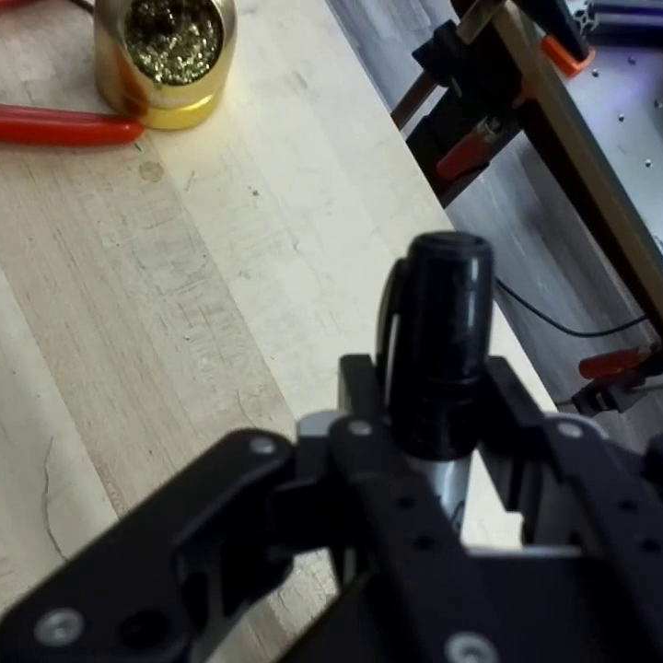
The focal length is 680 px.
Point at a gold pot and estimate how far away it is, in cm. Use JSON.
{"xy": [158, 84], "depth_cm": 31.5}
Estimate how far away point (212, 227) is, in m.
0.347
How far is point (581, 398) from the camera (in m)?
0.554
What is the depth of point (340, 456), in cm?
11.9
